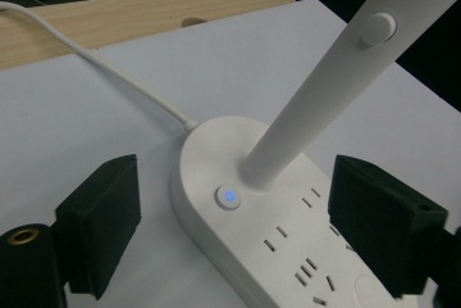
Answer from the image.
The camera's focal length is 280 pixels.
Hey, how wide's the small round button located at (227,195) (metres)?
0.015 metres
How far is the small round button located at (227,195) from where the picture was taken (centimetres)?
16.5 centimetres
